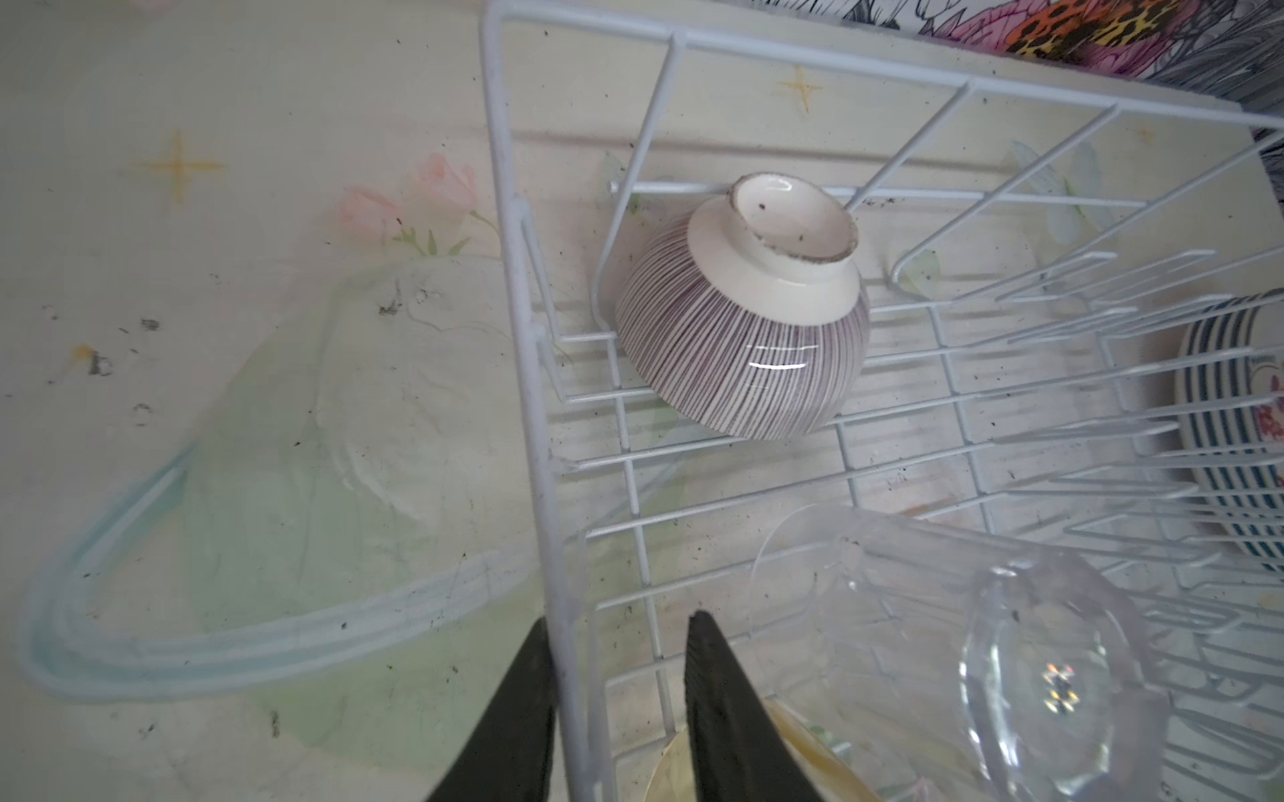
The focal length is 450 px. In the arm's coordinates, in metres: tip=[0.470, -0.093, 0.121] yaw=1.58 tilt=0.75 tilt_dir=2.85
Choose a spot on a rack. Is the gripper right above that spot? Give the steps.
Rack: at (1067, 319)
Where the gripper would land: (556, 576)
Gap right in the image ≈ 0.351 m
Gap up in the image ≈ 0.143 m
Image right, in the arm's axes = (cos(yaw), sin(yaw)) = (cos(1.58), sin(1.58)) = (-0.009, 1.000)
Image up, in the arm's axes = (-sin(yaw), cos(yaw)) = (-1.000, -0.009)
Move = gap right × image right + gap up × image up = 0.351 × (-0.009, 1.000) + 0.143 × (-1.000, -0.009) = (-0.146, 0.350) m
Goal = tip + move = (0.470, -0.093) + (-0.146, 0.350) = (0.324, 0.257) m
Distance to move = √((-0.146)² + 0.350²) = 0.379 m
Lined up (within 0.02 m)? 0.379 ≥ 0.02, so no
